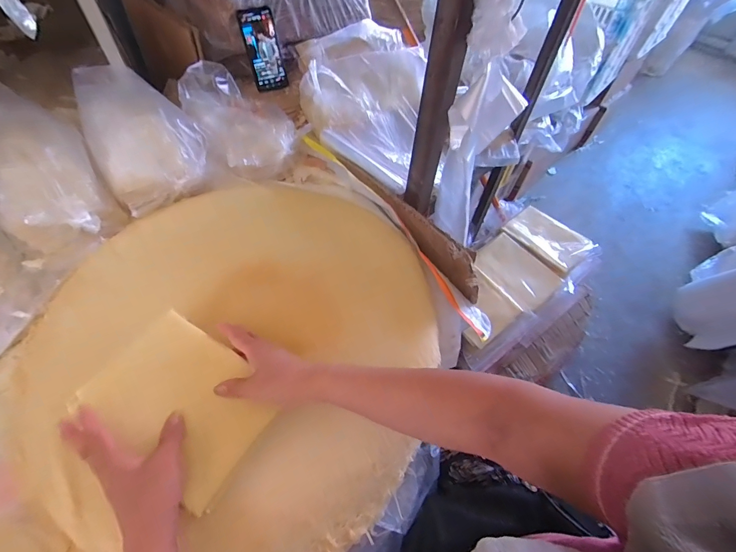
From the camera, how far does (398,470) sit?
0.454m

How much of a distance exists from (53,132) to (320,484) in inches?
26.87

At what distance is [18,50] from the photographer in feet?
2.854

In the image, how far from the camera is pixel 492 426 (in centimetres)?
30.7

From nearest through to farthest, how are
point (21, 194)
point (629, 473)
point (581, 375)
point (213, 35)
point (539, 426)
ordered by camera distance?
point (629, 473) → point (539, 426) → point (21, 194) → point (213, 35) → point (581, 375)

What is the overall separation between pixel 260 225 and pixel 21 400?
0.388 m

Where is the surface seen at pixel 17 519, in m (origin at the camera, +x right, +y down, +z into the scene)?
(-0.374, 0.260, 0.373)

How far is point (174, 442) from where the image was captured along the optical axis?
1.225ft

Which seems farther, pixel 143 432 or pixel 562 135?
pixel 562 135

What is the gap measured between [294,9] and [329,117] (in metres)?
0.342

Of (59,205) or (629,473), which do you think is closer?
(629,473)

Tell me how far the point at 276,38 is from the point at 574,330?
1.114m

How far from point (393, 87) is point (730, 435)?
0.758 m

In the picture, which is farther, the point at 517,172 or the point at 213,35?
the point at 517,172

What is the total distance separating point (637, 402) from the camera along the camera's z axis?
1108mm

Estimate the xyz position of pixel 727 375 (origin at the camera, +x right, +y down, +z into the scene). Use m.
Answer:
(1.033, 0.285, 1.005)

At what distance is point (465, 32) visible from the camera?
0.428 m

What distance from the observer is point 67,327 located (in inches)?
18.89

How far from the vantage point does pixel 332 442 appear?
1.377 feet

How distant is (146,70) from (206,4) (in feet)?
1.390

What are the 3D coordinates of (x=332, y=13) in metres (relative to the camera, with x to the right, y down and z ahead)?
(-0.090, -0.669, 0.894)

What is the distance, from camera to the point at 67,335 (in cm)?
47.4

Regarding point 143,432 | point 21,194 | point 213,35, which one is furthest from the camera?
point 213,35
